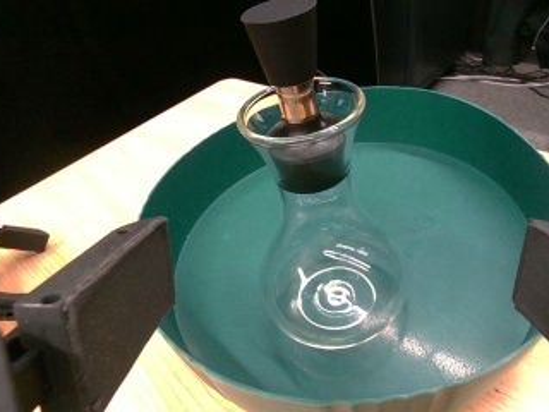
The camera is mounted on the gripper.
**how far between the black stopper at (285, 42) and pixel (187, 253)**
about 22.2 cm

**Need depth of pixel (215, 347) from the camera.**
about 24.4 cm

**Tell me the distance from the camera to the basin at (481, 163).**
about 29.1 cm

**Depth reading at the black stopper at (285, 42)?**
about 12.9 cm

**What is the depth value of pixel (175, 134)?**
about 54.9 cm

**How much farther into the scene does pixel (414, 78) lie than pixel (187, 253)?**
about 121.3 cm

